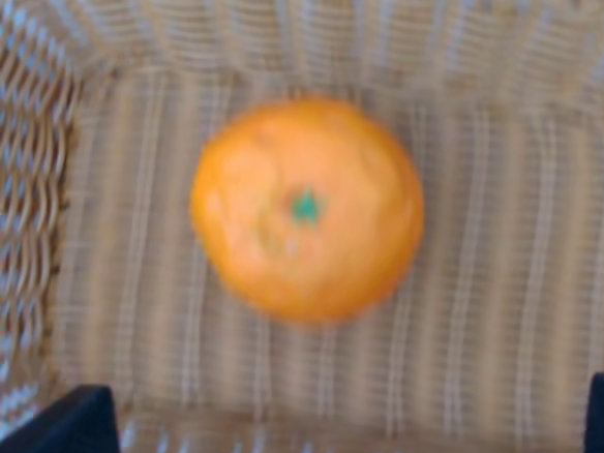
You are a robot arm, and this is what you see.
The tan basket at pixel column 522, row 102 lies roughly 17.6 cm from the fingertips.
